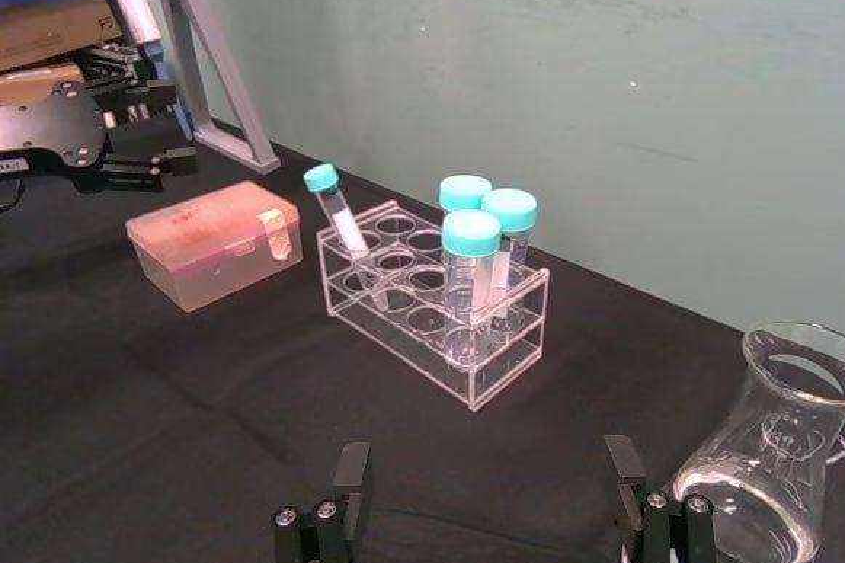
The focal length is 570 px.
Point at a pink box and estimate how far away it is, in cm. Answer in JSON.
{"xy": [205, 248], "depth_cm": 44.4}
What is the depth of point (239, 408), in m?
0.368
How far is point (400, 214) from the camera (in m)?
0.464
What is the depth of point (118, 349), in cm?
41.3
